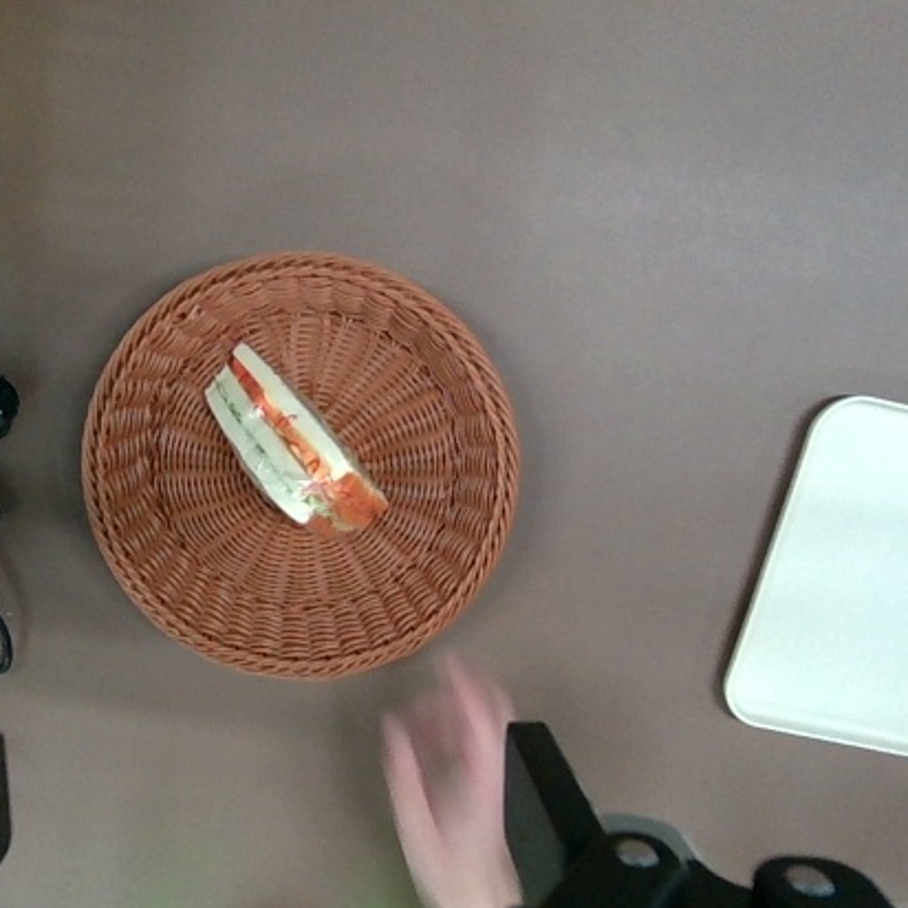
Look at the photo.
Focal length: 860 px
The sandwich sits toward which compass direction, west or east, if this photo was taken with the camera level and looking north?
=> west
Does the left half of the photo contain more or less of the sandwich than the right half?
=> more
